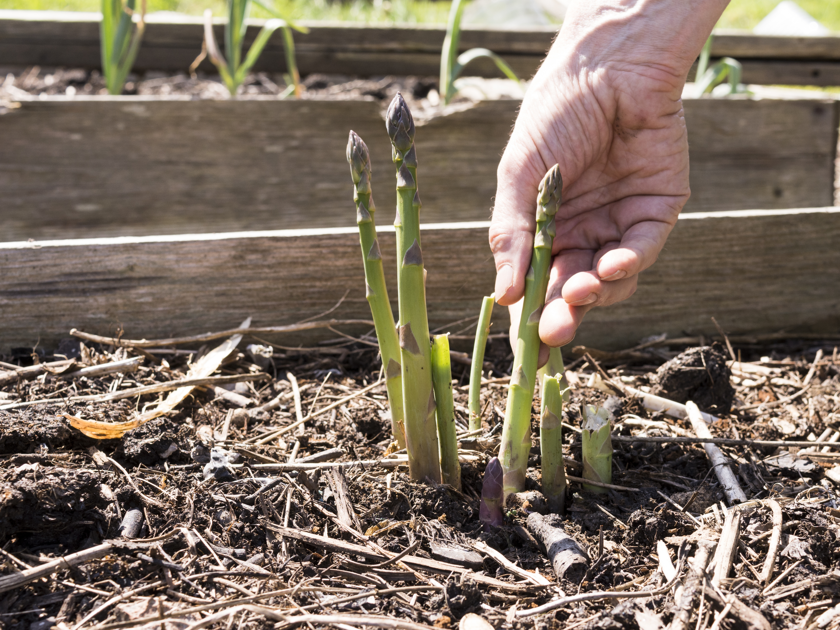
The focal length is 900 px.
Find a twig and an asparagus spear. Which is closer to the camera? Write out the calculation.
Twig: at (216, 336), depth ~ 55.4 cm
Asparagus spear: at (412, 305), depth ~ 40.1 cm
Compare the depths: 40.1 < 55.4
Answer: asparagus spear
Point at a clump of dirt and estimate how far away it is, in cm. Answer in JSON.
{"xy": [697, 380], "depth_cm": 52.8}
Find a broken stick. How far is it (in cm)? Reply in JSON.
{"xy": [716, 458], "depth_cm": 46.5}
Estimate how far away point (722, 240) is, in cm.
62.0
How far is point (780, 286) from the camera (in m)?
0.64
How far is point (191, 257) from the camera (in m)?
0.56
